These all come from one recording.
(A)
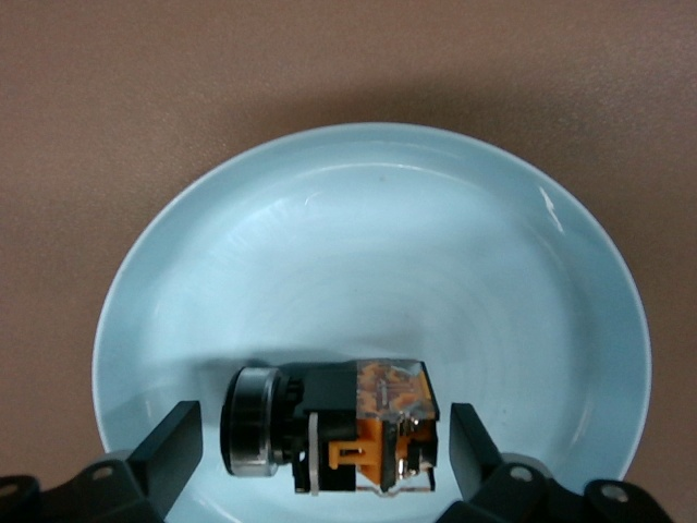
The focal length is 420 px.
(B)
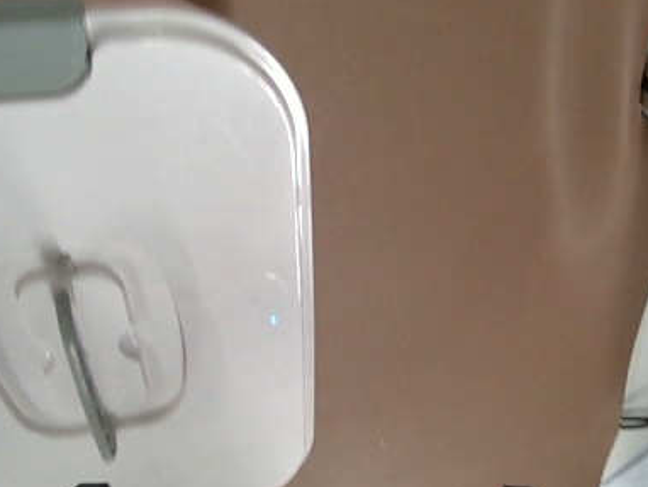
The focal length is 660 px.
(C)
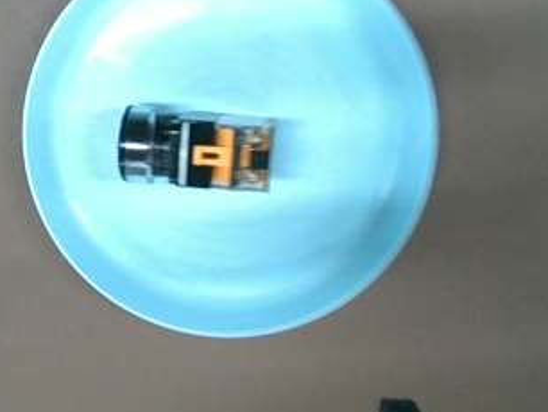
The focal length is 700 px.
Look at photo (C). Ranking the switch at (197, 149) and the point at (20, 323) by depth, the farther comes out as the point at (20, 323).
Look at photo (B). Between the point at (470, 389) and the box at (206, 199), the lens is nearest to the box at (206, 199).
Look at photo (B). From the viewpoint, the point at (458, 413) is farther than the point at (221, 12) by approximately 0.272 m.
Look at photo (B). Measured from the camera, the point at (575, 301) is 0.625 m away.
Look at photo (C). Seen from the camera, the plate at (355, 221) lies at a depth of 0.335 m.
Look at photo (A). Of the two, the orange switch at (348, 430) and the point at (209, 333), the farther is the point at (209, 333).
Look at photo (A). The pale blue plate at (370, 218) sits 0.139 m from the camera.
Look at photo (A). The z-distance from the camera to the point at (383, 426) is 0.125 m.
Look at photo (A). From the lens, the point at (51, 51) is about 0.131 m away.
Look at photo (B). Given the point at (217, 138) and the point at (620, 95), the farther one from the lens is the point at (620, 95).
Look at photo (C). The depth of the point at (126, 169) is 0.296 m.
